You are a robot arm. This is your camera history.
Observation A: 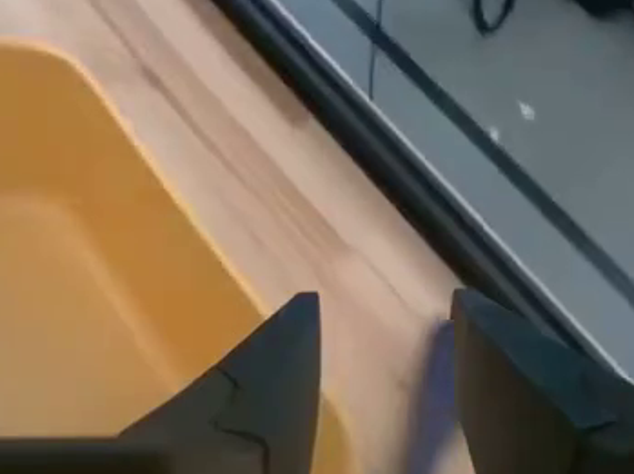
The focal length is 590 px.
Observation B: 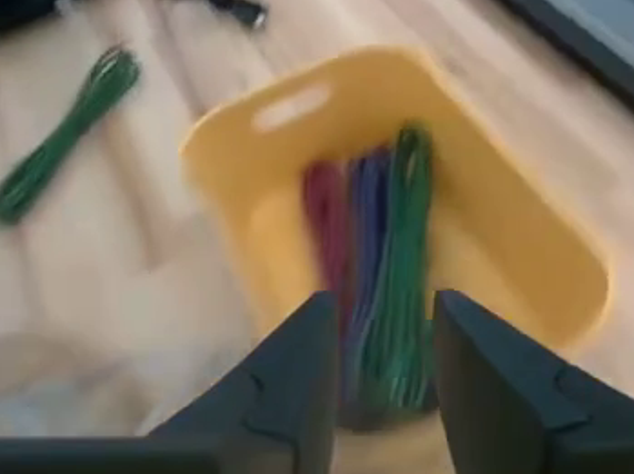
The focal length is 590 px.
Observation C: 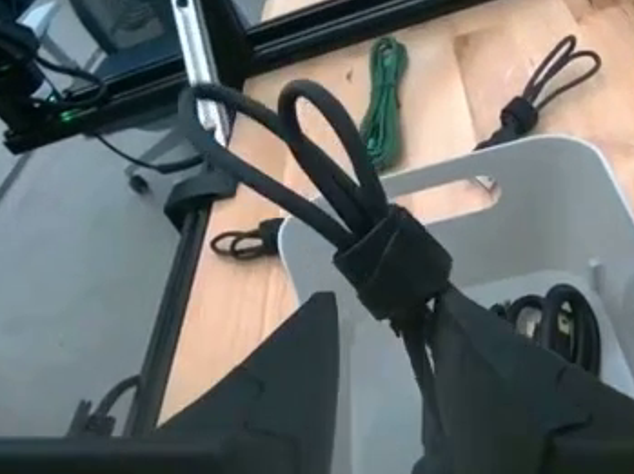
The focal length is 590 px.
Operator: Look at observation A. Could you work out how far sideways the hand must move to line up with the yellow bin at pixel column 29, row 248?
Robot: Left by 13.9 centimetres.
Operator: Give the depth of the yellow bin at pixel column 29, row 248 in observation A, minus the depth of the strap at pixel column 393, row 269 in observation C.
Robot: 13.8 centimetres.
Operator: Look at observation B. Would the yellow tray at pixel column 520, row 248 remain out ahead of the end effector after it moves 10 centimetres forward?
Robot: Yes.
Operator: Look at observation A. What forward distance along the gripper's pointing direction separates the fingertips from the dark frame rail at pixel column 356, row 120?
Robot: About 22.9 centimetres.
